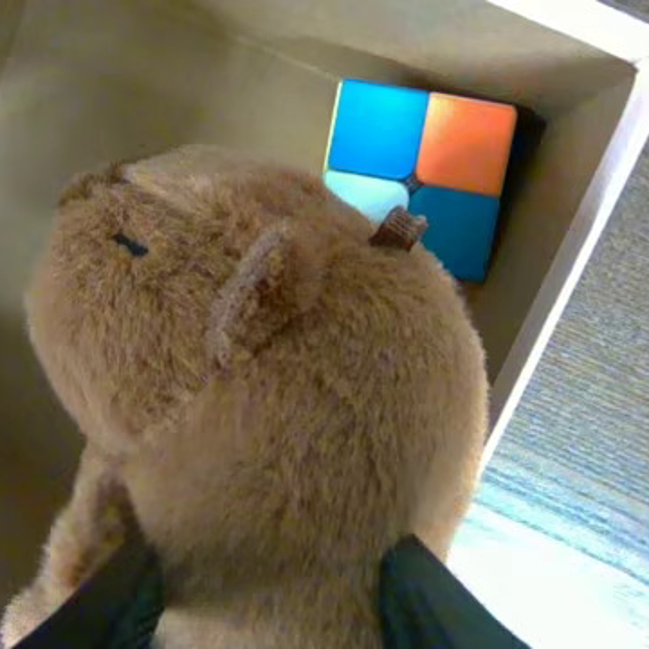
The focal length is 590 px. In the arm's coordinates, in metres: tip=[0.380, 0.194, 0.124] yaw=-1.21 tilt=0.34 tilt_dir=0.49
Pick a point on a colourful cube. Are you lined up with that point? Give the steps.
Colourful cube: pixel (419, 143)
Where the gripper would land: (274, 537)
Gap right in the image ≈ 0.036 m
Gap up in the image ≈ 0.078 m
Image right, in the arm's axes = (cos(yaw), sin(yaw)) = (cos(-1.21), sin(-1.21)) = (0.353, -0.936)
Image up, in the arm's axes = (-sin(yaw), cos(yaw)) = (0.936, 0.353)
Move = gap right × image right + gap up × image up = 0.036 × (0.353, -0.936) + 0.078 × (0.936, 0.353) = (0.086, -0.006) m
New position = tip + move = (0.380, 0.194) + (0.086, -0.006) = (0.466, 0.188) m
Length of the move = √(0.086² + (-0.006)²) = 0.086 m
Lined up (within 0.02 m)? 0.086 ≥ 0.02, so no
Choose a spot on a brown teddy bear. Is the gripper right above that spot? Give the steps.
Brown teddy bear: pixel (258, 345)
Where the gripper would land: (274, 537)
Gap right in the image ≈ -0.002 m
Gap up in the image ≈ 0.032 m
Image right, in the arm's axes = (cos(yaw), sin(yaw)) = (cos(-1.21), sin(-1.21)) = (0.353, -0.936)
Image up, in the arm's axes = (-sin(yaw), cos(yaw)) = (0.936, 0.353)
Move = gap right × image right + gap up × image up = -0.002 × (0.353, -0.936) + 0.032 × (0.936, 0.353) = (0.029, 0.013) m
New position = tip + move = (0.380, 0.194) + (0.029, 0.013) = (0.409, 0.207) m
Length of the move = √(0.029² + 0.013²) = 0.032 m
Lined up (within 0.02 m)? 0.032 ≥ 0.02, so no
